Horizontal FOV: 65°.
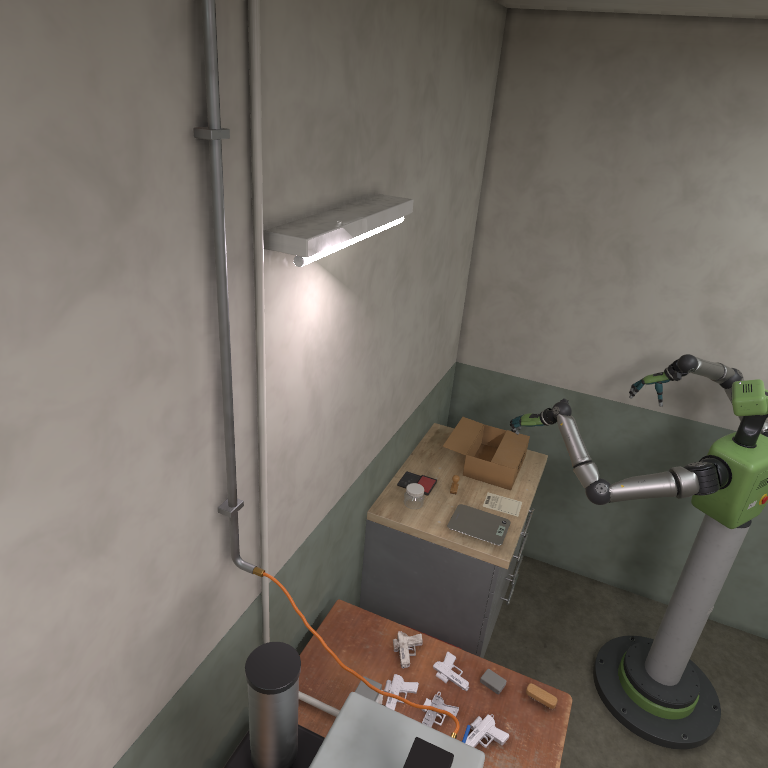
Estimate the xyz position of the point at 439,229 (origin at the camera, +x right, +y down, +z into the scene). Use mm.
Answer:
(218, -608, 2359)

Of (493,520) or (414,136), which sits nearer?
(414,136)

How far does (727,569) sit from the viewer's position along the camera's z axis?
7.631 feet

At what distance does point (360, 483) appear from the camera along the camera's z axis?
224.1 centimetres

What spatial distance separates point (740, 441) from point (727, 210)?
94.6 centimetres

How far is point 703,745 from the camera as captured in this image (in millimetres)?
2545

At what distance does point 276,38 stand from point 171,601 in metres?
1.165

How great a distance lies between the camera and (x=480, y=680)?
6.272 ft

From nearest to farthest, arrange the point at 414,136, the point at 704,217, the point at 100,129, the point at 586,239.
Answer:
the point at 100,129 → the point at 414,136 → the point at 704,217 → the point at 586,239

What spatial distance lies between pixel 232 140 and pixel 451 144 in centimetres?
133.0

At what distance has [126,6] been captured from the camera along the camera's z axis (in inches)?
32.62

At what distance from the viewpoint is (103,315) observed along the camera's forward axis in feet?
3.039

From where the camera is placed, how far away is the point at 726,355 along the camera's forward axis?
2631mm

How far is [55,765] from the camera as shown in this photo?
108.2cm

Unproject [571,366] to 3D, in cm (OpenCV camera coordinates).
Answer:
(91.8, -8.6, 293.5)

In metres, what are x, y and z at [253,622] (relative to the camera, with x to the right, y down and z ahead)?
(-0.368, 0.672, 1.689)

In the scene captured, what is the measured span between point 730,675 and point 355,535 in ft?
6.600

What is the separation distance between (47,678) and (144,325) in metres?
0.616

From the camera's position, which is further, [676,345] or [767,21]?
[676,345]

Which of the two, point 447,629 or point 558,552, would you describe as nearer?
point 447,629

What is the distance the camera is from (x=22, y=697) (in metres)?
0.969

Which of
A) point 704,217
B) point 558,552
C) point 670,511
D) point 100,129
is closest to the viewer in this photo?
point 100,129

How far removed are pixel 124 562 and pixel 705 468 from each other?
6.090 feet
